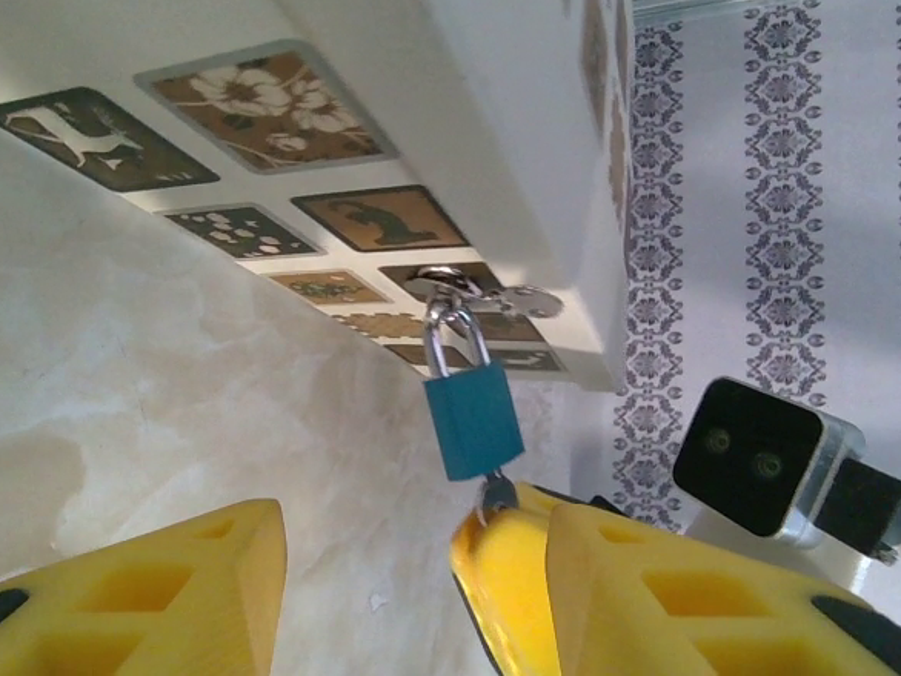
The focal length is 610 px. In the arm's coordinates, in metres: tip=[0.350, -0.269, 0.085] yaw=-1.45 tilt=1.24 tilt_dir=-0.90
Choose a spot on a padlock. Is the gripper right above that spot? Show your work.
Padlock: pixel (471, 403)
Where the gripper would land: (98, 490)
Offset right in the picture ≈ 0.049 m
Offset up in the picture ≈ 0.016 m
Picture right, in the arm's axes = (cos(yaw), sin(yaw)) = (cos(-1.45), sin(-1.45)) = (0.121, -0.993)
Picture up, in the arm's axes = (-sin(yaw), cos(yaw)) = (0.993, 0.121)
Move = offset right × picture right + offset up × picture up = 0.049 × (0.121, -0.993) + 0.016 × (0.993, 0.121) = (0.022, -0.047) m
Goal = tip + move = (0.350, -0.269) + (0.022, -0.047) = (0.372, -0.316) m
Length of the move = √(0.022² + (-0.047)²) = 0.052 m
Lined up (within 0.02 m)? 0.052 ≥ 0.02, so no
